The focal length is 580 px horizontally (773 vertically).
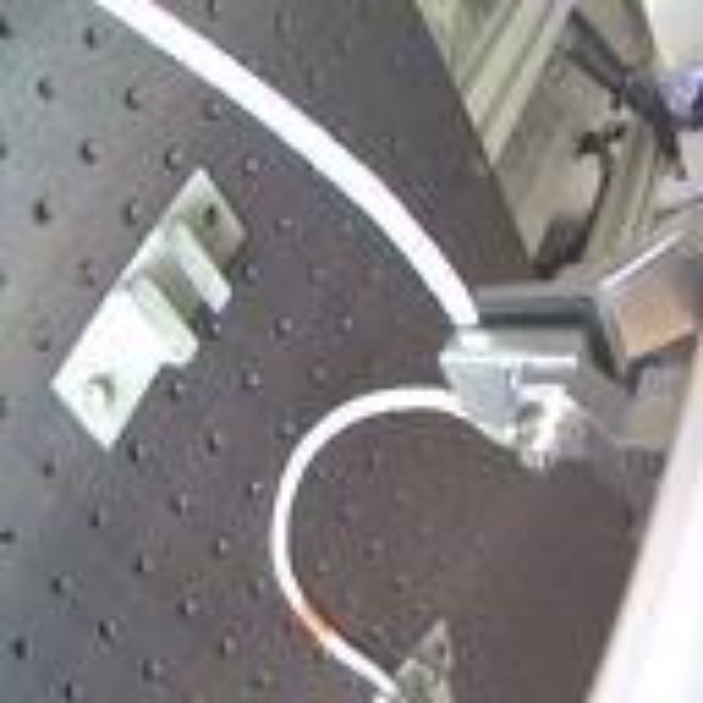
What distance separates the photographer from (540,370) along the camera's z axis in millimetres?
115

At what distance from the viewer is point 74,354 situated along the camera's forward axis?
0.650 feet

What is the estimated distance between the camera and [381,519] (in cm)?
29.7

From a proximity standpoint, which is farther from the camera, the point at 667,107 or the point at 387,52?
the point at 667,107

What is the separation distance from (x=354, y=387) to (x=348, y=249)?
50 mm

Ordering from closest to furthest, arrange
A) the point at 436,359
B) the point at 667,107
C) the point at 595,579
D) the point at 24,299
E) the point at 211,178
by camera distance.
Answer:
the point at 24,299 → the point at 211,178 → the point at 436,359 → the point at 595,579 → the point at 667,107

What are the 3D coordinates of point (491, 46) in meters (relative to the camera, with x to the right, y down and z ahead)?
(0.102, -0.165, 0.385)

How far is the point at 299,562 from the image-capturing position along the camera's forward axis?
26.6 centimetres

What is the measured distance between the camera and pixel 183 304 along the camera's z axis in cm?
22.3

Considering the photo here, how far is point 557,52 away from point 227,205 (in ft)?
1.754

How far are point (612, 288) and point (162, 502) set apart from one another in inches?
6.99

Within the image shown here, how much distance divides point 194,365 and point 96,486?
5.4 cm

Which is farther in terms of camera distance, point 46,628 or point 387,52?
point 387,52

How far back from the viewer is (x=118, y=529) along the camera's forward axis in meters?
0.212

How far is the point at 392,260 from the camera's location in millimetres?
297

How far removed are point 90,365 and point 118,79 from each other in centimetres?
8.3

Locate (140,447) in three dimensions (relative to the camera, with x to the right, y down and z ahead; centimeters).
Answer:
(-8.1, 2.7, 21.8)

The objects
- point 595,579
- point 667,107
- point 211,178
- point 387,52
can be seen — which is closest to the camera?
point 211,178

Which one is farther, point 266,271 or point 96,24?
point 266,271

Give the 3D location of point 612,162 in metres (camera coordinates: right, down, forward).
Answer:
(0.309, -0.171, 0.626)

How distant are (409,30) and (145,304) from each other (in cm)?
19.4

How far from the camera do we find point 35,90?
187 millimetres

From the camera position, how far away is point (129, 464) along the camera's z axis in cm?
21.5
